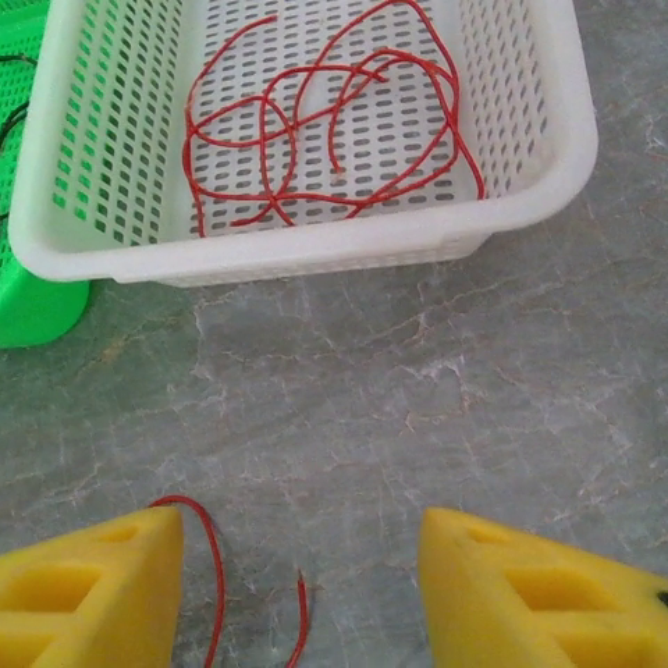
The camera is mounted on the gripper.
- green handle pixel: no green handle in view
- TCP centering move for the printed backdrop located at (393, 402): not visible
- white basket in frame: YES
